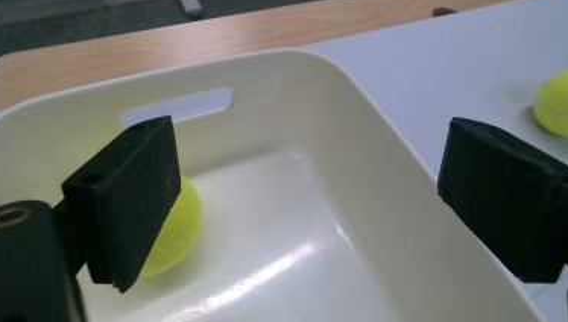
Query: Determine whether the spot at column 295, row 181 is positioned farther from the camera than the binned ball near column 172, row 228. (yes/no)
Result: yes
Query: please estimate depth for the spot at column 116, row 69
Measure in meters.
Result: 0.339 m
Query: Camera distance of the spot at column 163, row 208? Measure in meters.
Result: 0.094 m
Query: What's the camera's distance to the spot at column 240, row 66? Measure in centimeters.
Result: 20.5 cm
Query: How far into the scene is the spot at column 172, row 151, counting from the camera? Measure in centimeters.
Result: 9.9 cm
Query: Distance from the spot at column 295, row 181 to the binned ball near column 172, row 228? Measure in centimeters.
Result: 10.8 cm
